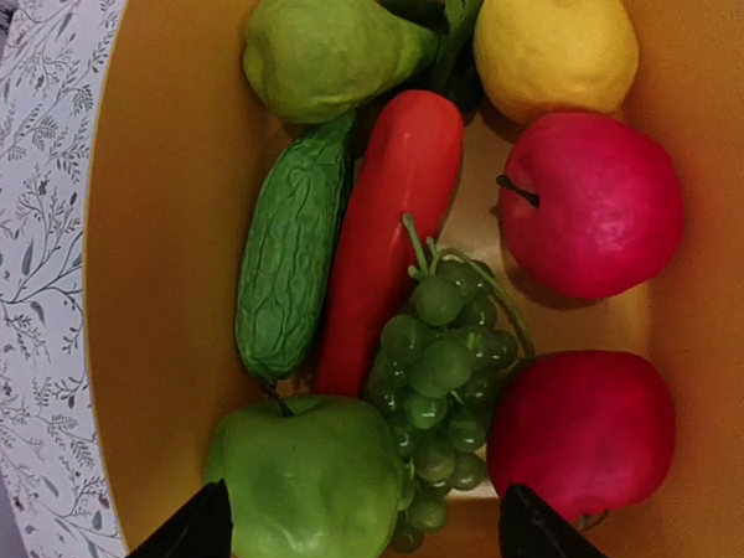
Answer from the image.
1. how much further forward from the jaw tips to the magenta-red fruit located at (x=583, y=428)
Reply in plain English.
Depth-wise, along the approach, the magenta-red fruit located at (x=583, y=428) lies in front of the fingers by 2.9 cm.
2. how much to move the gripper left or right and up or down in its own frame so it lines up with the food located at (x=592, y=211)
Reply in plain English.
The alignment correction needed for the food located at (x=592, y=211) in gripper coordinates is 7.2 cm to the right and 5.9 cm up.
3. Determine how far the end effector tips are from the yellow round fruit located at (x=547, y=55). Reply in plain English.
The yellow round fruit located at (x=547, y=55) is located 16.0 cm from the end effector's fingertips.
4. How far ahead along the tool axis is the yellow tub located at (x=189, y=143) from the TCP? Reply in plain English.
In the pointing direction, the distance still to close between the jaws and the yellow tub located at (x=189, y=143) is 9.8 cm.
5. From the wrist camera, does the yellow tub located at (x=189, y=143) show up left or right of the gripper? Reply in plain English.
With the gripper as reference, the yellow tub located at (x=189, y=143) sits to the left.
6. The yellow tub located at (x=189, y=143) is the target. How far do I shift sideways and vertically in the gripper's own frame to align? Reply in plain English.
The in-plane displacement from the gripper axis to the yellow tub located at (x=189, y=143) amounts to 7.0 cm to the left and 7.6 cm up.
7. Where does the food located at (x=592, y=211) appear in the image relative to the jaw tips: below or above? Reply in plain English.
The food located at (x=592, y=211) appears above the jaw tips in the image.
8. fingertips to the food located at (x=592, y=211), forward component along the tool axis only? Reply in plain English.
Only counting the approach direction, the food located at (x=592, y=211) is forward of the fingertip plane by 5.7 cm.
